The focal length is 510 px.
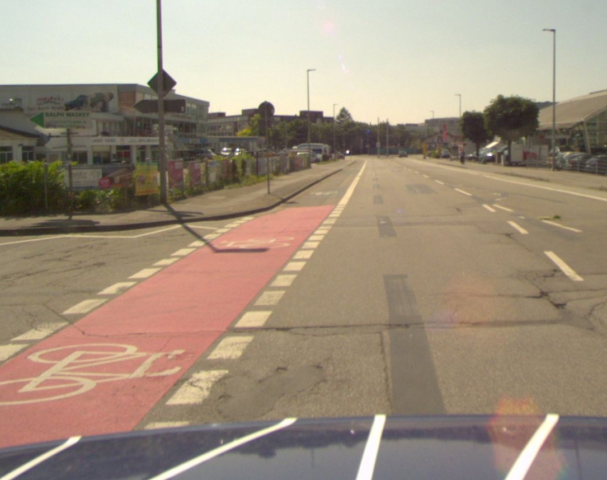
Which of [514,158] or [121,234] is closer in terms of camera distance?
[121,234]

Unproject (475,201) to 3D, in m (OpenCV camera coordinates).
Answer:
(5.29, -1.13, 14.84)

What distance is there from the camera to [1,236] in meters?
11.0

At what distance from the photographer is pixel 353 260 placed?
7649 mm

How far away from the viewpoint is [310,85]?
1814 inches

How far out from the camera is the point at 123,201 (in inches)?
520

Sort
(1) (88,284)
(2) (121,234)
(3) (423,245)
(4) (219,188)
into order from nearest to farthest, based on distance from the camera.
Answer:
(1) (88,284) < (3) (423,245) < (2) (121,234) < (4) (219,188)

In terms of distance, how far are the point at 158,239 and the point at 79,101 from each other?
218 ft

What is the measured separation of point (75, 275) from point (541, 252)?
690 cm

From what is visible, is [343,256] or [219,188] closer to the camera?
[343,256]

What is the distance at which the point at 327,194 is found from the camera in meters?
19.9

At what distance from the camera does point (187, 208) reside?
14.5 m

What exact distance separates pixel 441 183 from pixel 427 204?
26.0 ft

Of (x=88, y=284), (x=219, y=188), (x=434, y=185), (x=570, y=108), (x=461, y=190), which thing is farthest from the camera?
(x=570, y=108)

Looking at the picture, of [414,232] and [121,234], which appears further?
[121,234]

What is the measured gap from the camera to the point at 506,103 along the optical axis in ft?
143

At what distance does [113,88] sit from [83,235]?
63.7 metres

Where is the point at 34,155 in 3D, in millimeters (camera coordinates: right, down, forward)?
(-25383, -8575, 53293)

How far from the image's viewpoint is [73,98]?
56.9m

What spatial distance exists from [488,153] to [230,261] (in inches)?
2018

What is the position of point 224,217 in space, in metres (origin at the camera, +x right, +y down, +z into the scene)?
(-1.82, -0.61, 12.99)

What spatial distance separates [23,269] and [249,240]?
3457mm

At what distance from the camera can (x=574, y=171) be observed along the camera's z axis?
28177 millimetres
